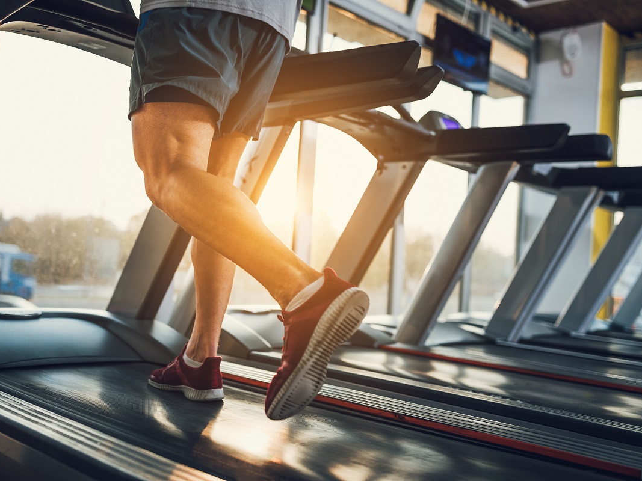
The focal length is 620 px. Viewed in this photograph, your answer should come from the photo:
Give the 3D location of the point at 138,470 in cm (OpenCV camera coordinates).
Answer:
(-30, 38, 103)

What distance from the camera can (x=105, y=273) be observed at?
3.47 m

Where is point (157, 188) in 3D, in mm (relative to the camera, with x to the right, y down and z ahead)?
(-338, -107, 1279)

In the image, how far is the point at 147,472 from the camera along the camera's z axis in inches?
40.2

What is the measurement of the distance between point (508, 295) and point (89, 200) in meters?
2.51

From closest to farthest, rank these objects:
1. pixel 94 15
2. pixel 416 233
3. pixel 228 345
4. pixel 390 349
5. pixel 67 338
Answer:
1. pixel 94 15
2. pixel 67 338
3. pixel 228 345
4. pixel 390 349
5. pixel 416 233

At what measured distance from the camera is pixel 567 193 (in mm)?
3905

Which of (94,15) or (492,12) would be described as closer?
(94,15)

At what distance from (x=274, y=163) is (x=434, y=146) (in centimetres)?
91

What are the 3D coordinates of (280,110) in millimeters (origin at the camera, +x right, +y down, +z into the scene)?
(-138, -438, 2093)

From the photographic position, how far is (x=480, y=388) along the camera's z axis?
219 cm

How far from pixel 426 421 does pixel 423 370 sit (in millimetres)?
923

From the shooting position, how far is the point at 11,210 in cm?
297

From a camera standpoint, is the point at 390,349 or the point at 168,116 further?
the point at 390,349

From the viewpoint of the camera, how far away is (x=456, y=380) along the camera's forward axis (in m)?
2.30

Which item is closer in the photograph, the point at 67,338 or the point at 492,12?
the point at 67,338

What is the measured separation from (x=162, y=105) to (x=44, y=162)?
2109mm

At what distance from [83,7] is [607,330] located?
15.2 feet

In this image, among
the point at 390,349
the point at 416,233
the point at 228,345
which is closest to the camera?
the point at 228,345

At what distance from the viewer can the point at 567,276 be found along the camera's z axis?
265 inches

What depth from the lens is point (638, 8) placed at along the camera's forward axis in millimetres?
6237

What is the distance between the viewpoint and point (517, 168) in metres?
3.18

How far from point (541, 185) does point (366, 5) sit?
2016 millimetres
